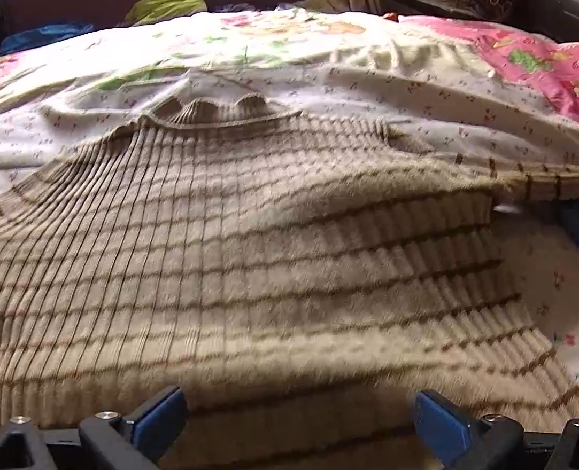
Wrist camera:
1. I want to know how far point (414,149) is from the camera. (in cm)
Point (414,149) sits about 35.3 cm away.
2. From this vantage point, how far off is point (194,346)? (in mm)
It's roughly 185 mm from the lens.
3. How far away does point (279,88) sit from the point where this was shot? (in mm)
Approximately 511 mm.
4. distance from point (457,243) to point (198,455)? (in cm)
Just about 20.1 cm.
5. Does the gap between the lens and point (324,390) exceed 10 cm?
Yep
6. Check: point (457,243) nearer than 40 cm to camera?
Yep
